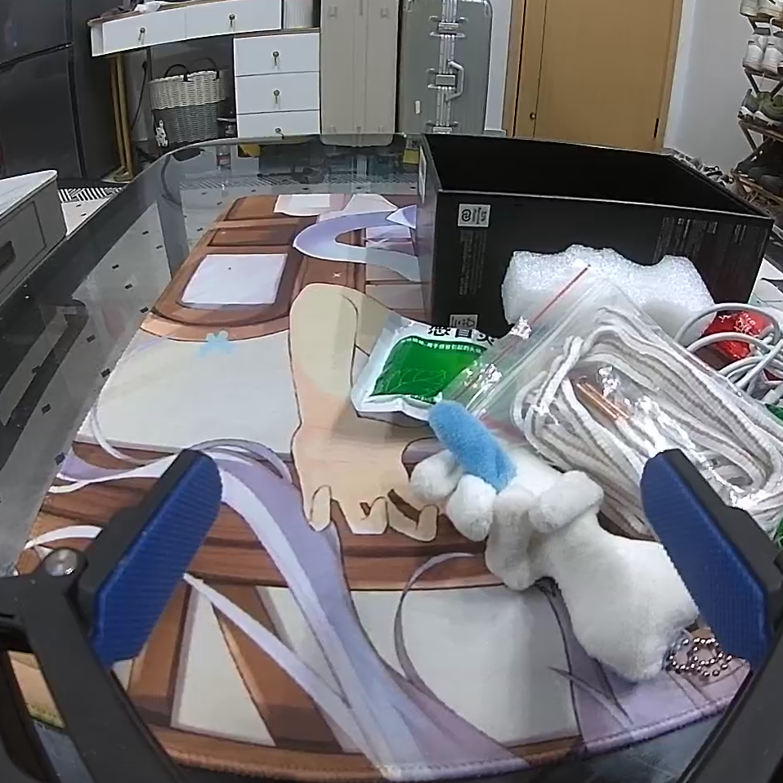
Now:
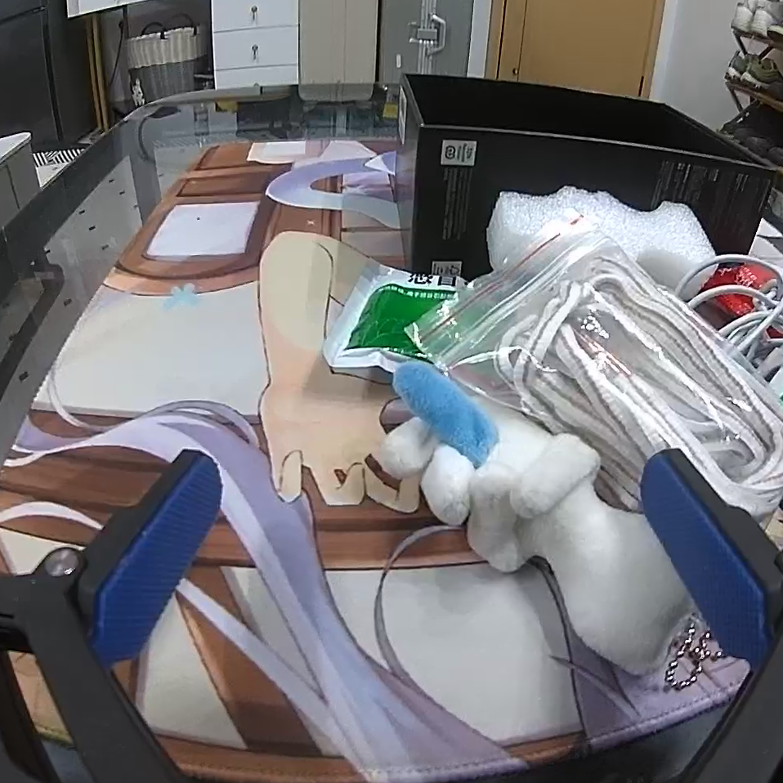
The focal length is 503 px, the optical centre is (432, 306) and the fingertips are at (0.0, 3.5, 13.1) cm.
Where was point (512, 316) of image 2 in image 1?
[523, 369]
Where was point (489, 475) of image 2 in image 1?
[510, 496]
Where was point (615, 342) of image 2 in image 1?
[613, 389]
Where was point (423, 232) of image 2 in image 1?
[442, 287]
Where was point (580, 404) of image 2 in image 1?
[582, 448]
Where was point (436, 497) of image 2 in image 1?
[462, 515]
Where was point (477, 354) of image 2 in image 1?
[492, 402]
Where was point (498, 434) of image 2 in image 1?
[515, 468]
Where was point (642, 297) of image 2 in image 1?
[641, 345]
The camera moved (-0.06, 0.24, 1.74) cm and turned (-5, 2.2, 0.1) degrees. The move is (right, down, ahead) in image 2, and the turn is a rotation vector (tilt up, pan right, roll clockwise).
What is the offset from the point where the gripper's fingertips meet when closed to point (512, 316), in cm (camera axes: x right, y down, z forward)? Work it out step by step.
Match in image 1: (523, 369)
Lens distortion: small
With the camera's turn undone = (523, 369) rotated by (5, -2.2, -0.1) degrees = (503, 324)
Disparity in x = 503 - 512 = -9 px, too small to triangulate
Estimated depth ≈ 14.2 cm
Right of the camera = (x - centre x) · depth / focal length = (512 - 432) · 14.2 / 503 = 2.3 cm
Down from the camera = (y - centre y) · depth / focal length = (316 - 306) · 14.2 / 503 = 0.3 cm
Offset = (right, down, depth) - fingertips = (2.3, 0.3, 14.2) - (0.0, 3.5, 13.1) = (2.3, -3.2, 1.1) cm
Between the fingers? no
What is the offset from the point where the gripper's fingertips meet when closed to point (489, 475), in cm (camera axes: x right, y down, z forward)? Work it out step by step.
Match in image 1: (510, 496)
Lens distortion: too large to triangulate
Estimated depth ≈ 11.2 cm
Right of the camera = (x - centre x) · depth / focal length = (489 - 432) · 11.2 / 503 = 1.3 cm
Down from the camera = (y - centre y) · depth / focal length = (475 - 306) · 11.2 / 503 = 3.8 cm
Offset = (right, down, depth) - fingertips = (1.3, 3.8, 11.2) - (0.0, 3.5, 13.1) = (1.3, 0.3, -1.9) cm
Between the fingers? yes
